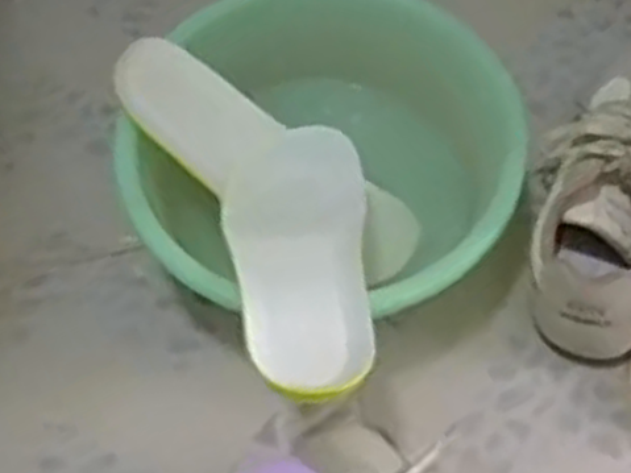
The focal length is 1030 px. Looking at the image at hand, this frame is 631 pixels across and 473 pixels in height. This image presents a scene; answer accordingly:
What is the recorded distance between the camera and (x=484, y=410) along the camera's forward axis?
2.197 feet

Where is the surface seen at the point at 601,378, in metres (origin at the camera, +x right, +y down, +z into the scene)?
(0.185, 0.092, 0.674)

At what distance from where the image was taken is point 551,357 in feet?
2.24

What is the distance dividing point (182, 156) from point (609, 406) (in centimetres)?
31.5

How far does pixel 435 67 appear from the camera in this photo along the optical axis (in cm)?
70.2

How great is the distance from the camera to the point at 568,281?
643 mm

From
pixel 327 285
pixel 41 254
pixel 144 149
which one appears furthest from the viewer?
pixel 41 254

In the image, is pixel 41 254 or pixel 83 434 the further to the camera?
pixel 41 254

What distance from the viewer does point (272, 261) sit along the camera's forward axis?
591mm

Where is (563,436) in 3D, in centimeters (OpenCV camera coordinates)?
(15.6, 12.6, 65.7)

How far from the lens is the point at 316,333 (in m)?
0.55

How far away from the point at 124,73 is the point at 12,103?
20.4 centimetres

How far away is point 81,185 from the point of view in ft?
2.53

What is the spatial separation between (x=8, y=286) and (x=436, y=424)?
31.2 centimetres

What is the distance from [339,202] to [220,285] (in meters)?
0.10

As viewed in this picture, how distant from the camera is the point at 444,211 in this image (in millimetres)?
709

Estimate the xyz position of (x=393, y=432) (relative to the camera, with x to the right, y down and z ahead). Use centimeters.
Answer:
(5.0, 12.6, 66.5)

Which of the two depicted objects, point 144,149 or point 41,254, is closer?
point 144,149

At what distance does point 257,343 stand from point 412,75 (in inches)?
10.05

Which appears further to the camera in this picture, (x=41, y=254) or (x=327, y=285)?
(x=41, y=254)

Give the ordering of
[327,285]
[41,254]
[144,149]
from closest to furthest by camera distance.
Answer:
[327,285] < [144,149] < [41,254]

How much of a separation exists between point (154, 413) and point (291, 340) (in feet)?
0.55

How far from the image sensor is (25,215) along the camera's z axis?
75.9 centimetres
